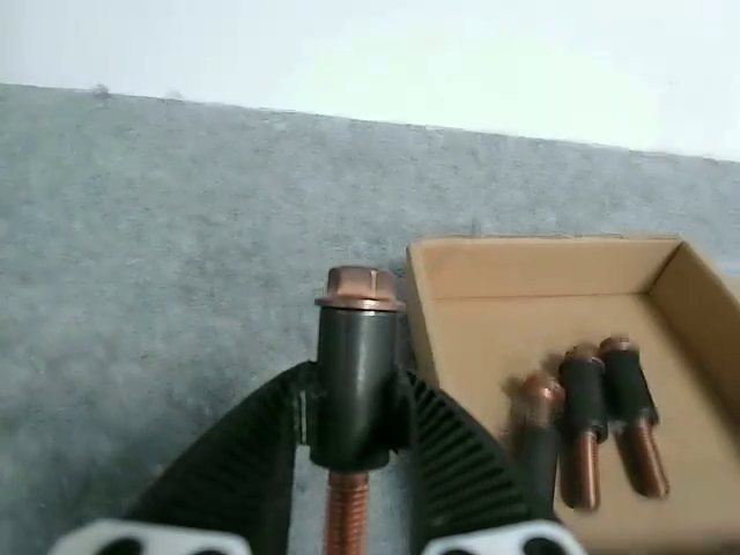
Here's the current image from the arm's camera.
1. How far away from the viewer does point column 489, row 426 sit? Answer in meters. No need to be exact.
0.22 m
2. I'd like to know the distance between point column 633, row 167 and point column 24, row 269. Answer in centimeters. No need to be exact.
42 cm
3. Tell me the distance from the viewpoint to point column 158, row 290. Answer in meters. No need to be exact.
0.27 m
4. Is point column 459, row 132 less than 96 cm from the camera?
yes
